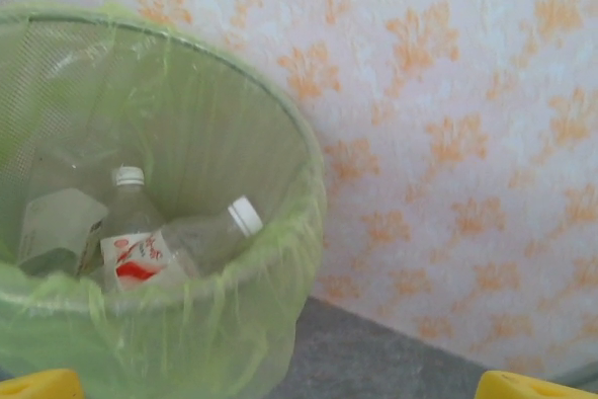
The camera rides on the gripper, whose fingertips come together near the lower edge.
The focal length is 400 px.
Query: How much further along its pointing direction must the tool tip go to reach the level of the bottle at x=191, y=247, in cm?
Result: 20.4 cm.
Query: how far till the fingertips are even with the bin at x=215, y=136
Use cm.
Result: 30.0 cm.
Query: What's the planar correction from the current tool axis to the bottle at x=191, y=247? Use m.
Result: 0.067 m left, 0.067 m down.
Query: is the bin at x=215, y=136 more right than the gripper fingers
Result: Nope.
